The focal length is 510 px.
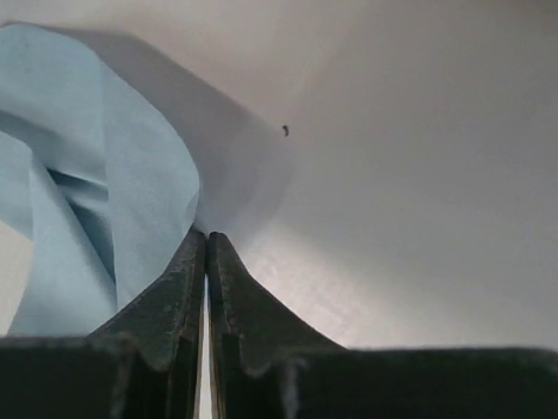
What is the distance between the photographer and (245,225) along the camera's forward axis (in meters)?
0.176

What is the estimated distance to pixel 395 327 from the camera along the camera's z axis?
0.573 ft

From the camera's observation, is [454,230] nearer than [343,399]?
No

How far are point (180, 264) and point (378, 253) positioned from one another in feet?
0.258

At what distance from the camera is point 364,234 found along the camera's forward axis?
0.169m

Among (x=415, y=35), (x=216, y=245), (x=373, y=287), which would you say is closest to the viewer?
(x=216, y=245)

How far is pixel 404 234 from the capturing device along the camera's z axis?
0.167m

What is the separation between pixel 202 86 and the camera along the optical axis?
0.547 feet

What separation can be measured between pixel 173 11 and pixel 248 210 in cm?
7.1

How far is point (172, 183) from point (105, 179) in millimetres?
27

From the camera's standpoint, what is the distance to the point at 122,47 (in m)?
0.168

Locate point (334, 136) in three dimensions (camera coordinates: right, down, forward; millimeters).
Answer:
(17, -23, 163)

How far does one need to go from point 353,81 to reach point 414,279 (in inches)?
2.56

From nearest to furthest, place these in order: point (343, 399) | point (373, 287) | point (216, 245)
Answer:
point (343, 399) → point (216, 245) → point (373, 287)

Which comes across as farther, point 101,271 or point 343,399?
point 101,271

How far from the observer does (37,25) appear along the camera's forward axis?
17.2cm

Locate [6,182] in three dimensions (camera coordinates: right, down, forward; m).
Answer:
(-0.103, -0.010, 0.181)

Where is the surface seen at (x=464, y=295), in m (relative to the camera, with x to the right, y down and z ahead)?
(0.056, 0.026, 0.168)

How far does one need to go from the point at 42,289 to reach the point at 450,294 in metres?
0.145

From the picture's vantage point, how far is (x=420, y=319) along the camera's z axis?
0.173 meters

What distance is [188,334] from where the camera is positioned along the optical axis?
7.9 cm
